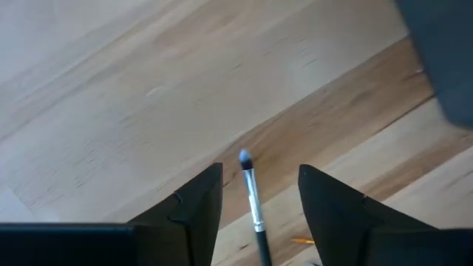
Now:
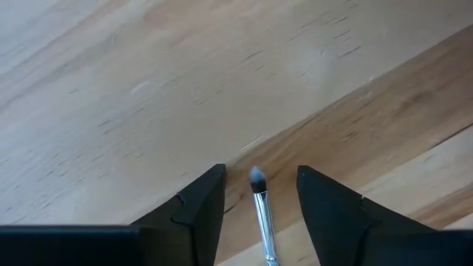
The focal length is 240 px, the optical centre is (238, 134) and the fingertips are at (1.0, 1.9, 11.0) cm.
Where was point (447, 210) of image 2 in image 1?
[392, 182]
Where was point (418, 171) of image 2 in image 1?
[368, 151]
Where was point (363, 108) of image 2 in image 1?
[322, 104]
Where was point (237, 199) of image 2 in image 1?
[231, 177]
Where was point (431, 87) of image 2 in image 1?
[372, 88]
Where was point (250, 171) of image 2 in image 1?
[239, 153]
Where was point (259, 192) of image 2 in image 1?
[247, 169]
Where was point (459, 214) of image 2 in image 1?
[401, 184]
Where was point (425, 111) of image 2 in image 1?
[368, 106]
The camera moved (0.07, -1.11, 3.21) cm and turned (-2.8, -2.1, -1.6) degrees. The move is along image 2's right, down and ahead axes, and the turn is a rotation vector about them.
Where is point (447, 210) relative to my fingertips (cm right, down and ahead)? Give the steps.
Same point in image 1: (392, 182)
Lens distortion: small
With the camera's turn undone = (392, 182) rotated by (2.8, 2.1, 1.6) degrees = (402, 175)
Shift in x = 402 - 447 = -45 px
Pixels from centre = 402 - 238 = 164 px
Depth = (focal length * move right - pixels from centre * move ahead) / shift = (240 * 0.07 - 164 * 3.21) / (-45) = (16.8 - 526.44) / (-45) = -509.64 / (-45) = 11.3 cm
Right of the camera: about 10.0 cm
Down from the camera: about 3.6 cm
From the fingertips = (right, down, depth) - fingertips = (10.0, 3.6, 11.3) - (1.0, 1.9, 11.0) = (9.0, 1.7, 0.3) cm
Between the fingers? no
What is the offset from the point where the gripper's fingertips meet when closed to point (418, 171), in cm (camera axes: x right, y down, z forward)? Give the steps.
Same point in image 1: (368, 151)
Lens distortion: small
With the camera's turn undone = (368, 151) rotated by (2.8, 2.1, 1.6) degrees = (379, 143)
Shift in x = 379 - 418 = -39 px
Pixels from centre = 379 - 238 = 141 px
Depth = (focal length * move right - pixels from centre * move ahead) / shift = (240 * 0.07 - 141 * 3.21) / (-39) = (16.8 - 452.61) / (-39) = -435.81 / (-39) = 11.2 cm
Right of the camera = (x - centre x) * depth / focal length = (418 - 238) * 11.2 / 240 = 8.4 cm
Down from the camera = (y - centre y) * depth / focal length = (171 - 134) * 11.2 / 240 = 1.7 cm
From the fingertips = (right, down, depth) - fingertips = (8.4, 1.7, 11.2) - (1.0, 1.9, 11.0) = (7.4, -0.2, 0.2) cm
Between the fingers? no
